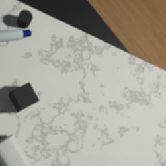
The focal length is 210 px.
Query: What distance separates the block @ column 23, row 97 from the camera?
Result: 26 cm
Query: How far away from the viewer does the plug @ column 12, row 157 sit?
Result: 24 cm
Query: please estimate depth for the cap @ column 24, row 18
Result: 29 cm
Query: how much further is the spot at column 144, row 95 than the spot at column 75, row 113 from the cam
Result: 7 cm
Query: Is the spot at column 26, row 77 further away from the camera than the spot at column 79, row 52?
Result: No
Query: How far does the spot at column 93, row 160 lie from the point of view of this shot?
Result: 31 cm
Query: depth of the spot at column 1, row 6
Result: 30 cm
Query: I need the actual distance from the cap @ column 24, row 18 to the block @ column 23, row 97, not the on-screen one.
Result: 11 cm
